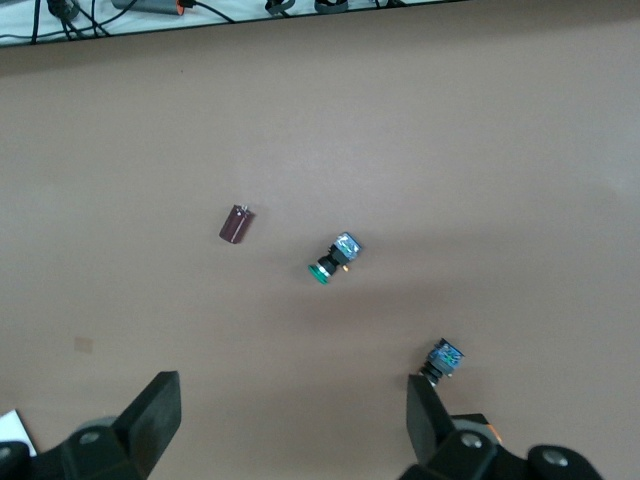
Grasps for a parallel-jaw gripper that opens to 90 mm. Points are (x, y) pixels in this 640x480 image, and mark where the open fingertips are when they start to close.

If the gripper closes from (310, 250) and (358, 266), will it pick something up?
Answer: Yes

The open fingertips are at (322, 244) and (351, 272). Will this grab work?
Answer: Yes

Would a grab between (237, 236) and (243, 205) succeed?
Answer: No

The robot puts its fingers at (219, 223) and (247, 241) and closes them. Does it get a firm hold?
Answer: Yes

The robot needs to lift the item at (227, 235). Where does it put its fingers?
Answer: [[223, 215], [253, 232]]

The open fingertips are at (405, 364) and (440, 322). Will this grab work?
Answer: No

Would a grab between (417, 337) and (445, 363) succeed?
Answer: No

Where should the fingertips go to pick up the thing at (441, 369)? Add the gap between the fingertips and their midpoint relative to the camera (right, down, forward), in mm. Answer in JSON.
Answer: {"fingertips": [[423, 377], [459, 336]], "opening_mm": 83, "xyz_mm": [178, 174, 578]}

